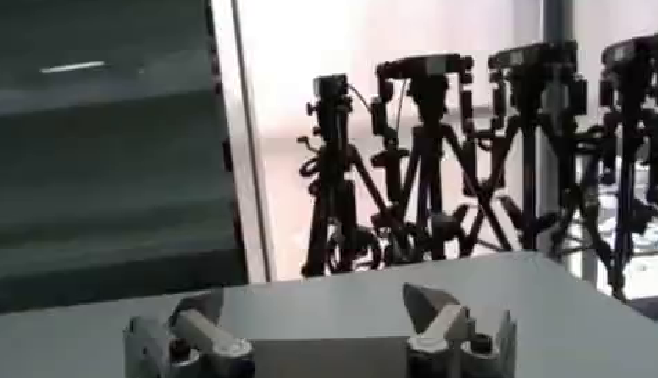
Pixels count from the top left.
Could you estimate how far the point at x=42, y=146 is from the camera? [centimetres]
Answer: 131.6 centimetres from the camera.
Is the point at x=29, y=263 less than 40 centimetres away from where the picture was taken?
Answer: no
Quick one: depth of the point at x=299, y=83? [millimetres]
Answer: Maybe 1559 millimetres.
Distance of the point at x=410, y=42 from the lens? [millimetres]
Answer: Roughly 1600 millimetres from the viewpoint.
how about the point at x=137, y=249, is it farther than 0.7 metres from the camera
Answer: yes
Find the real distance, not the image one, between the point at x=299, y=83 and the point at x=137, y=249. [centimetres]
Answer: approx 80.2 centimetres
